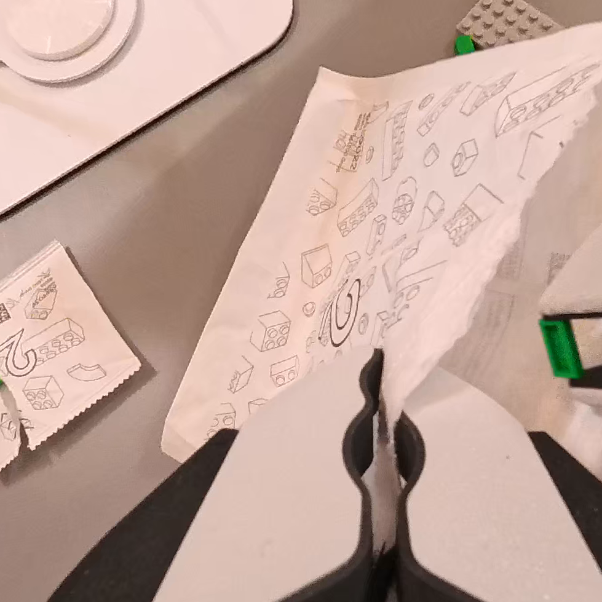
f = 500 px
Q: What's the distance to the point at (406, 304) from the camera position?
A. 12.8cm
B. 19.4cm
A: A
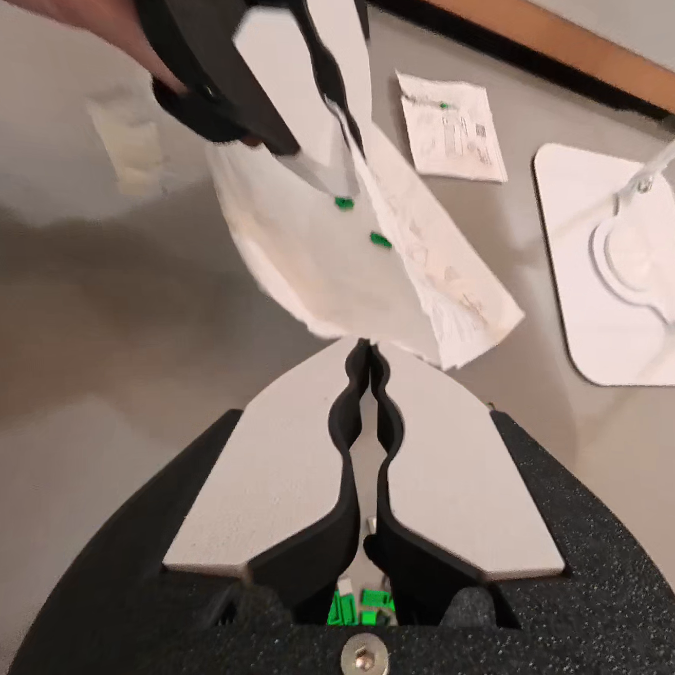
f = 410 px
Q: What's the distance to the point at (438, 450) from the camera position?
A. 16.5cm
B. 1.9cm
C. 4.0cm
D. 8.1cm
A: D
